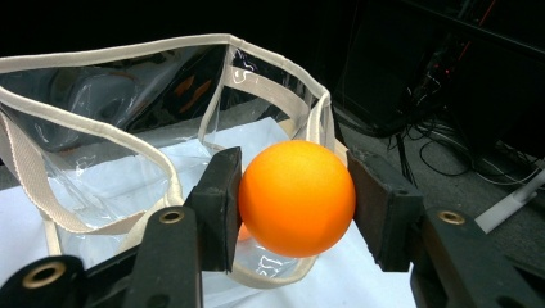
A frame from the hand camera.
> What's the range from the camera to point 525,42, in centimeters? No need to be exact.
73 cm from the camera.
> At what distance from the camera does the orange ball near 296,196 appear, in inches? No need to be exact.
I'd estimate 3 in.
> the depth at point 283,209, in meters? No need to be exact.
It's about 0.08 m away.
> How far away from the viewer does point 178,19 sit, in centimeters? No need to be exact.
Roughly 89 cm.
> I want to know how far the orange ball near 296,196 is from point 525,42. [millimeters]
Best guess: 974 mm.
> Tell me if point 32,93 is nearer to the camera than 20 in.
Yes
